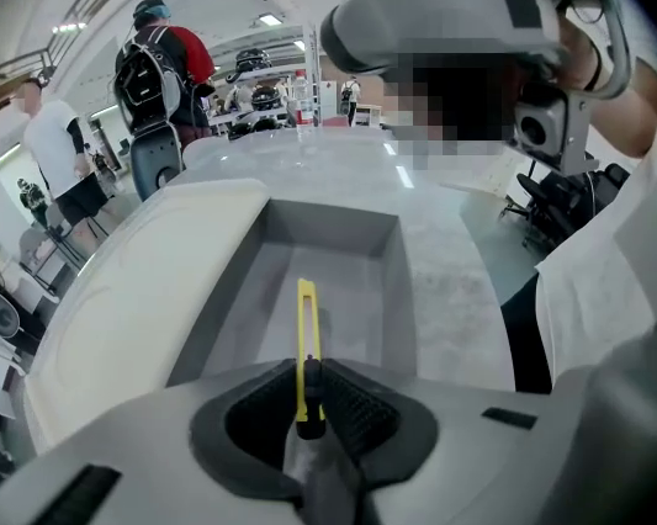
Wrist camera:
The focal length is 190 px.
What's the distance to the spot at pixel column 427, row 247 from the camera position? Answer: 22.5 cm from the camera.
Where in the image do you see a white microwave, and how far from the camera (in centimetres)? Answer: I can't find the white microwave in this picture.
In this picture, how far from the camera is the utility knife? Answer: Maybe 12.9 cm.
